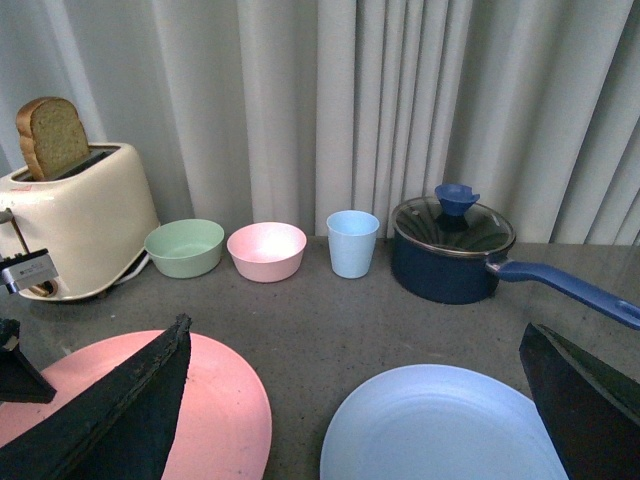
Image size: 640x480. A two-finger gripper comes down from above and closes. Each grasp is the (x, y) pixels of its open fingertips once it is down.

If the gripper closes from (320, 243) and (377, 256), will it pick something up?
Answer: Yes

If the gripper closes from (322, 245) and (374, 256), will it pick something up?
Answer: Yes

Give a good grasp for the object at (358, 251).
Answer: [[319, 248], [383, 252]]

